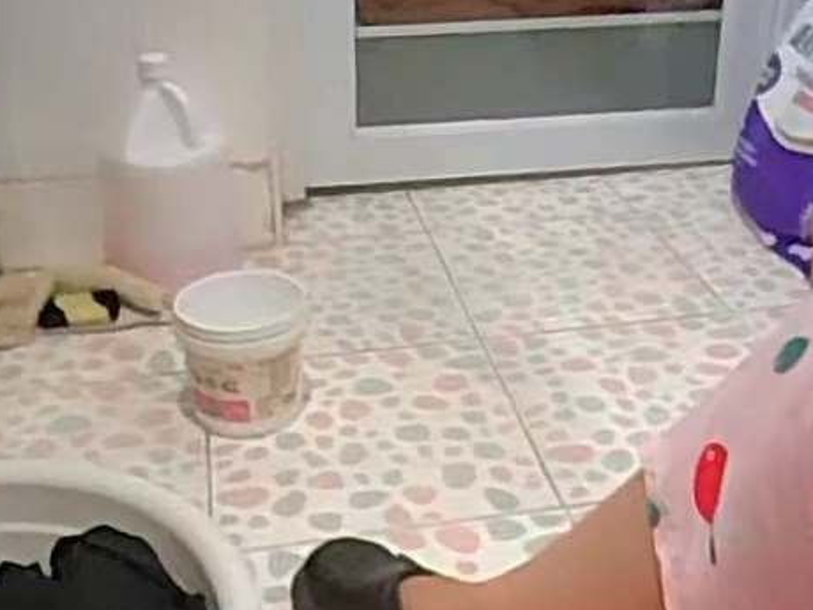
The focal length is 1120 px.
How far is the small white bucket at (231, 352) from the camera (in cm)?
108.4
